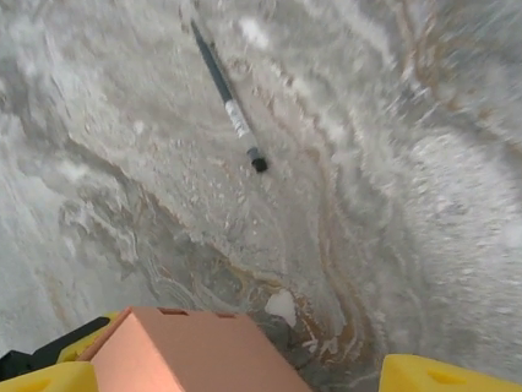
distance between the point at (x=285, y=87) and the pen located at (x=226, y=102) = 4 cm
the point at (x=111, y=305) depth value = 35 cm
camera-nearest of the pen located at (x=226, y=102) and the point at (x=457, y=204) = The point at (x=457, y=204)
